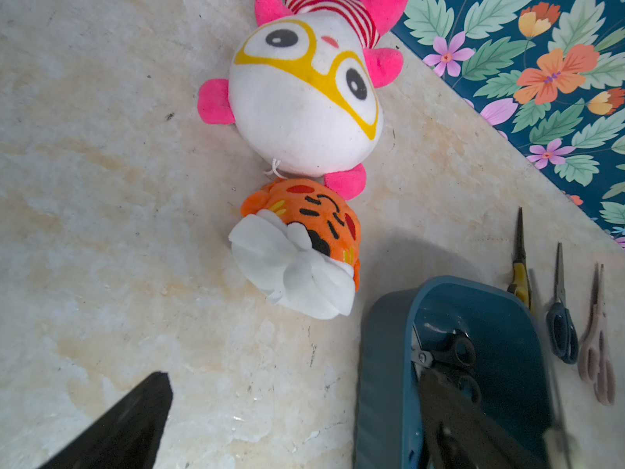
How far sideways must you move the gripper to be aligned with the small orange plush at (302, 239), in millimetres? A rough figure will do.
Right 2 mm
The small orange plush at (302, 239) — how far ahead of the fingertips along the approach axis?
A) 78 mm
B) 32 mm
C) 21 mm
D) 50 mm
A) 78 mm
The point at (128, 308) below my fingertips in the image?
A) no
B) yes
A) no
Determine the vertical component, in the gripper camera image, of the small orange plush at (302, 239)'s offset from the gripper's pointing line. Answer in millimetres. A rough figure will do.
Up 14 mm
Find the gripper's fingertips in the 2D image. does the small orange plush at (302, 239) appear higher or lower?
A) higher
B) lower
A) higher
